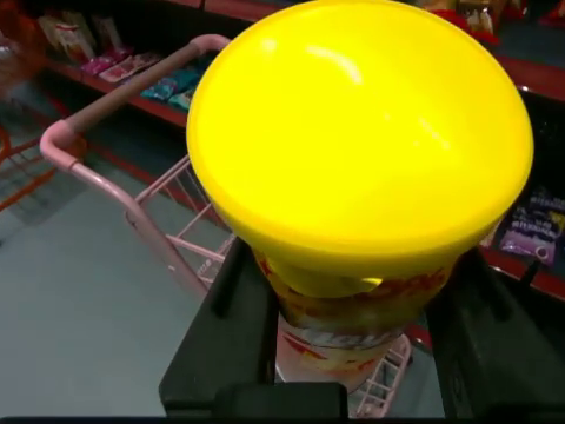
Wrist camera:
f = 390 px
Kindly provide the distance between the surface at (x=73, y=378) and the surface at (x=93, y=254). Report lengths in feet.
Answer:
1.7
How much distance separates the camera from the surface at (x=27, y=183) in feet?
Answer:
6.6
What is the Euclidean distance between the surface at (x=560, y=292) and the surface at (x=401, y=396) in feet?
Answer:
1.9
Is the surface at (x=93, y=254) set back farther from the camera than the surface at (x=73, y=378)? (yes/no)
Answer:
Yes.
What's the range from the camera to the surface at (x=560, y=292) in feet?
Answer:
2.4
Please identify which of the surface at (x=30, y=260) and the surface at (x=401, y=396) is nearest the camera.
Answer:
surface at (x=401, y=396)
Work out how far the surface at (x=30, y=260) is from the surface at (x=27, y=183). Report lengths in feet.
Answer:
1.6
